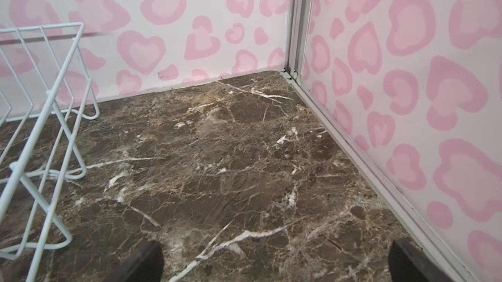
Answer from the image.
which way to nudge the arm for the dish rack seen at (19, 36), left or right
left
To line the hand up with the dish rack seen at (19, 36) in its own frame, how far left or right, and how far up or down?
left: 14.0 in and up: 1.6 in
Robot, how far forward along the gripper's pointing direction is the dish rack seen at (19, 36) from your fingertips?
10.6 in
